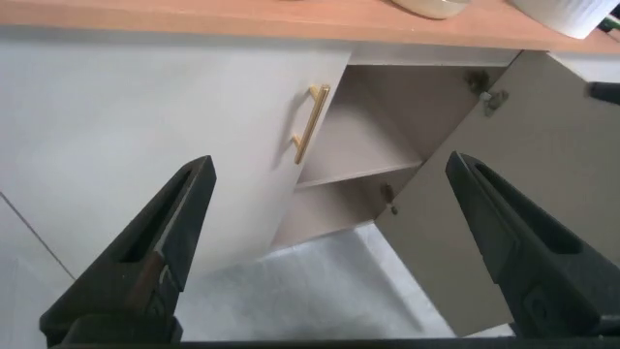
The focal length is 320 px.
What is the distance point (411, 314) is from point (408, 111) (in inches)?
25.51

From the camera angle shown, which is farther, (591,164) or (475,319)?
(475,319)

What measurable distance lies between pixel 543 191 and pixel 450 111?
0.877 ft

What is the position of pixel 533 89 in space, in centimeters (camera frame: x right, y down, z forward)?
(43.6, -17.5, 60.5)

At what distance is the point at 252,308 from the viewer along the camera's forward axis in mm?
889

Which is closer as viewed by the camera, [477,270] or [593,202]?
[593,202]

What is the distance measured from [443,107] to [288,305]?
69.7 centimetres

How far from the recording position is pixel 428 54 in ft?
1.62

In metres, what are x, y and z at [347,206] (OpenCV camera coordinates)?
(0.126, 0.094, 1.064)

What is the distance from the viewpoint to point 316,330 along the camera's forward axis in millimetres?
906

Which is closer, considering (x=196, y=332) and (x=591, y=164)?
(x=591, y=164)

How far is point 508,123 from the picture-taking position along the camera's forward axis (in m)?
0.66

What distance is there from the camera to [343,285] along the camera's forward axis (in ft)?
3.34

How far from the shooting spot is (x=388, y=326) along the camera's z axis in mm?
971

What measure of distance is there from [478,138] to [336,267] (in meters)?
0.59

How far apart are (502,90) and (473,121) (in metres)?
0.09

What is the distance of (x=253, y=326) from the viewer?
862mm

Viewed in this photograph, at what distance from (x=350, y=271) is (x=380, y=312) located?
0.510 feet

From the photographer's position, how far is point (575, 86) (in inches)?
21.65

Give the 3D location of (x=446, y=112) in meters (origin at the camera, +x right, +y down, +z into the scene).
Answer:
(0.337, -0.164, 0.774)

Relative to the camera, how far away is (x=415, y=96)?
839 millimetres
